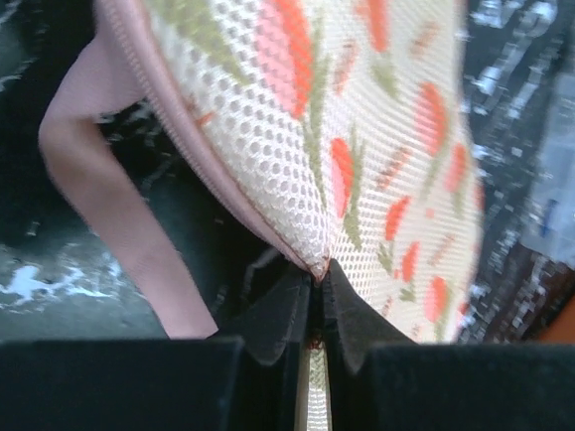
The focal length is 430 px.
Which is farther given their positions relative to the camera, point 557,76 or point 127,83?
point 557,76

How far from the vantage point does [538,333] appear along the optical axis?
1.573ft

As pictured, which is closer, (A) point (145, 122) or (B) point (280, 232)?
(B) point (280, 232)

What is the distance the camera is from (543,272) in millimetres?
433

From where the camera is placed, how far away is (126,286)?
0.176 meters

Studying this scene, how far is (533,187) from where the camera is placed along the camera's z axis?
355 millimetres

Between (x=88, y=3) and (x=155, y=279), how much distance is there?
102 millimetres

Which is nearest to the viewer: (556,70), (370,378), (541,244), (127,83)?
(370,378)

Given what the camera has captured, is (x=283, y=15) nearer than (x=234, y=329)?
No

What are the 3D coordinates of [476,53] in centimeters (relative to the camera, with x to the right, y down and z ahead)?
(11.7, -10.1, 25.5)

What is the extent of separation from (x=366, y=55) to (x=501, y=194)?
22.2 cm

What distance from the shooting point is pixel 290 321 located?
8.9 cm

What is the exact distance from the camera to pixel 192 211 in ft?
0.593

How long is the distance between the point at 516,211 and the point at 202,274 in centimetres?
28.4

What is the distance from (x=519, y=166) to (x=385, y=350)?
0.351 meters

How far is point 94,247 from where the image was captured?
6.45 inches

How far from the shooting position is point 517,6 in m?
0.264

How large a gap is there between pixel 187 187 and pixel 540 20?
272mm

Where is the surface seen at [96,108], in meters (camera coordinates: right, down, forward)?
(-0.063, -0.036, 0.148)

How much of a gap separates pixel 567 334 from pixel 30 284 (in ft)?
1.700

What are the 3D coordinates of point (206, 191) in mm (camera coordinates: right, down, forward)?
(-33, -10, 181)

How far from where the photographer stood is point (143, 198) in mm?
168

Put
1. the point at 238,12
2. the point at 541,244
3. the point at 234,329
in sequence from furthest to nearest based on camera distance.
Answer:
the point at 541,244 > the point at 238,12 > the point at 234,329
